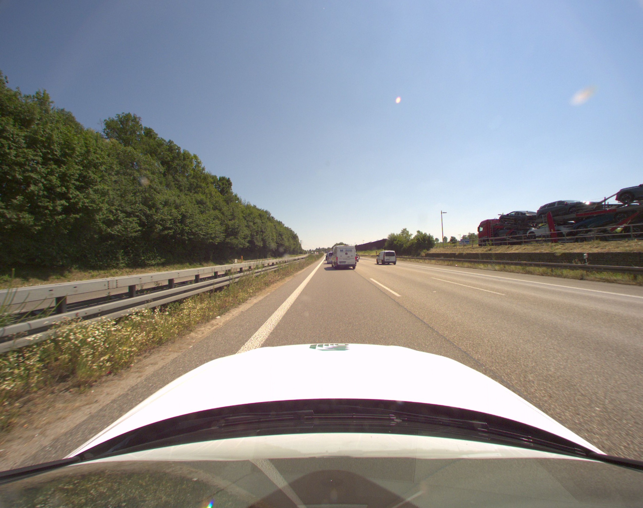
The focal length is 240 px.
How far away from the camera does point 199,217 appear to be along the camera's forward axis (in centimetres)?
4427

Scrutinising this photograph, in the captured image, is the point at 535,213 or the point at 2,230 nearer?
the point at 2,230

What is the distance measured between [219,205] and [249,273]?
1893 inches

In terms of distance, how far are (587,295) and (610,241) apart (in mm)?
12219

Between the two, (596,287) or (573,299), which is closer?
(573,299)

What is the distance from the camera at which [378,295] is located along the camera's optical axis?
347 inches

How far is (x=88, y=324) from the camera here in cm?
341

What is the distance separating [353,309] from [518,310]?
422 cm

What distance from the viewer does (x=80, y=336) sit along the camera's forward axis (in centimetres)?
325

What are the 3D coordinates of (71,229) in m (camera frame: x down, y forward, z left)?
(-2.09, 22.20, 23.49)

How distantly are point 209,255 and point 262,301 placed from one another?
159 ft

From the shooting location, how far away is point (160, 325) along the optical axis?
14.3ft

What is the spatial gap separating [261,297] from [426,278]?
9768mm

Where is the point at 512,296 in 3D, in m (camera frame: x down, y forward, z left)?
(1.48, 8.15, -6.31)

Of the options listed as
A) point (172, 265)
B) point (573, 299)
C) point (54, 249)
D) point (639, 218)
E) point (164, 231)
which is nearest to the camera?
point (573, 299)

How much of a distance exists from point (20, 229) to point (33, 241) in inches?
88.3

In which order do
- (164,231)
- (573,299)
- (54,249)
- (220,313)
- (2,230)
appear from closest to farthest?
(220,313)
(573,299)
(2,230)
(54,249)
(164,231)

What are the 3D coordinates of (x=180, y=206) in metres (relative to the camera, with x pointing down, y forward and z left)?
(-7.84, 41.60, 25.13)

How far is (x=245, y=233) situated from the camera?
217 ft

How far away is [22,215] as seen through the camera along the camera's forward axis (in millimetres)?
18451

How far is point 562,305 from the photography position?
266 inches

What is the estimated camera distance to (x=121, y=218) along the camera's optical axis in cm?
2792

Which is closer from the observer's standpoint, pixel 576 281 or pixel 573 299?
pixel 573 299
